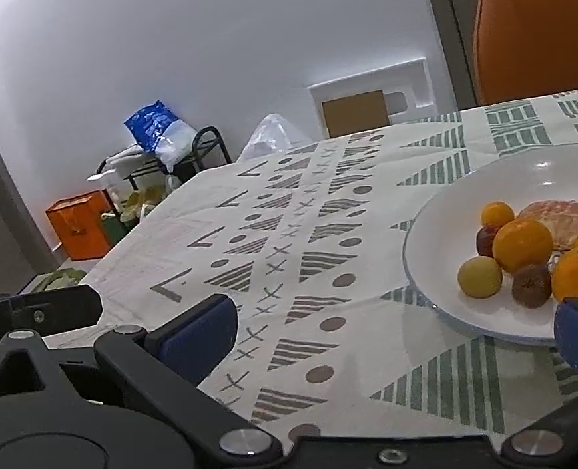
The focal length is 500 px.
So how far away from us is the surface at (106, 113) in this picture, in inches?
The camera is 89.9 in from the surface at (106, 113).

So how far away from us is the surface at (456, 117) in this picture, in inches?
The camera is 22.4 in from the surface at (456, 117).

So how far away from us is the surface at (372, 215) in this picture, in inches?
The camera is 17.3 in from the surface at (372, 215).

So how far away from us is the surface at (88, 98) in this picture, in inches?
The camera is 89.7 in from the surface at (88, 98).

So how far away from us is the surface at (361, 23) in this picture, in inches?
The camera is 66.2 in from the surface at (361, 23).

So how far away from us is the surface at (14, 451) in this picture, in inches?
The camera is 2.2 in from the surface at (14, 451).

